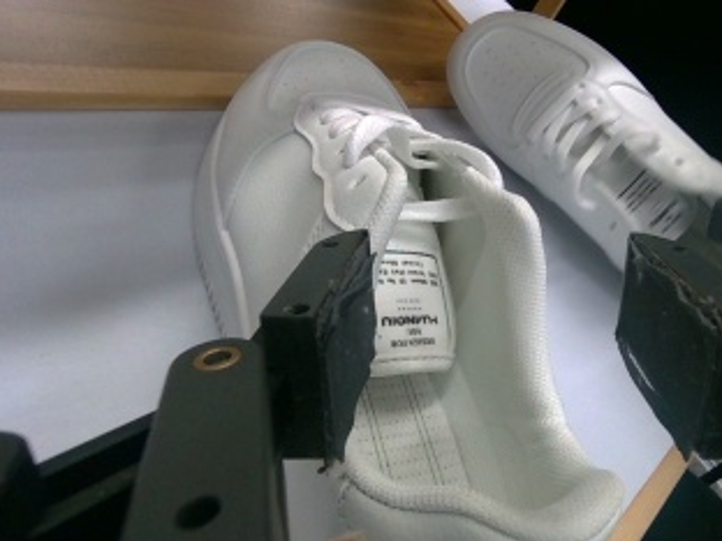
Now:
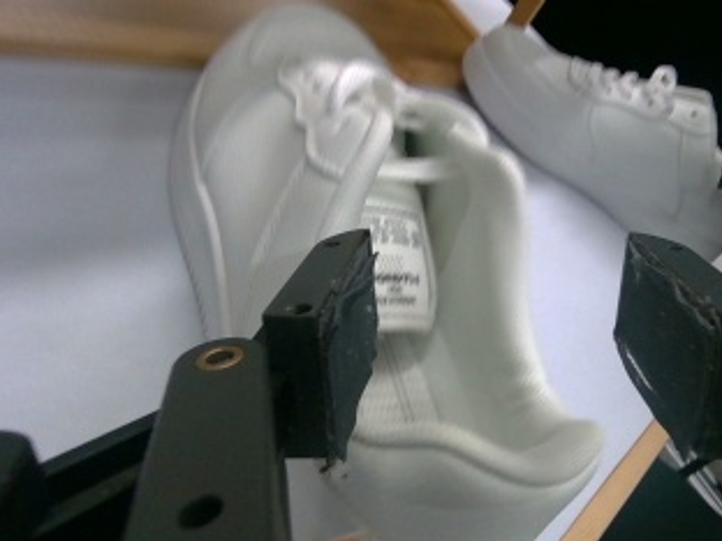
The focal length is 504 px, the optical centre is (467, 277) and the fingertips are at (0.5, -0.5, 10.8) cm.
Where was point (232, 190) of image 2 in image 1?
[254, 237]
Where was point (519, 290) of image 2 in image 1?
[535, 328]
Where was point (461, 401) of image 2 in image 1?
[482, 437]
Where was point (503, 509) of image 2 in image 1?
out of view
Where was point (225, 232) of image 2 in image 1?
[248, 277]
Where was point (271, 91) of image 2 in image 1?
[290, 137]
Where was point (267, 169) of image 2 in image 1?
[288, 215]
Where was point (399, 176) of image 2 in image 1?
[415, 217]
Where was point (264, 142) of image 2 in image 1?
[284, 188]
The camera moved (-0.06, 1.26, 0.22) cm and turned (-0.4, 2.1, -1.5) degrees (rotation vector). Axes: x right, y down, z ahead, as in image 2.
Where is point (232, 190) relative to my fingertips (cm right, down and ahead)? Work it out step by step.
Match in image 1: (254, 237)
Lens distortion: small
With the camera's turn undone = (254, 237) rotated by (0.4, -2.1, 1.5) degrees = (233, 227)
Parallax in y = 227 - 190 = 37 px
Pixels from centre = 227 - 277 = -50 px
Depth = (focal length · move down - pixels from centre · move ahead) / parallax = (504 · 1.26 - (-50) · 0.22) / 37 = (635.04 - (-11)) / 37 = 646.04 / 37 = 17.5 cm
Right of the camera = (x - centre x) · depth / focal length = (232 - 467) · 17.5 / 504 = -8.2 cm
Down from the camera = (y - centre y) · depth / focal length = (190 - 277) · 17.5 / 504 = -3.0 cm
Offset = (right, down, depth) - fingertips = (-8.2, -3.0, 17.5) - (0.5, -0.5, 10.8) = (-8.7, -2.5, 6.7) cm
Between the fingers? no
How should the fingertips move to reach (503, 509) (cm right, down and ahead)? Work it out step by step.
Match in image 1: out of view, so can't triangulate
Estimated depth ≈ 10.1 cm
Right of the camera = (x - centre x) · depth / focal length = (503 - 467) · 10.1 / 504 = 0.7 cm
Down from the camera = (y - centre y) · depth / focal length = (509 - 277) · 10.1 / 504 = 4.6 cm
Offset = (right, down, depth) - fingertips = (0.7, 4.6, 10.1) - (0.5, -0.5, 10.8) = (0.2, 5.1, -0.7) cm
Between the fingers? no
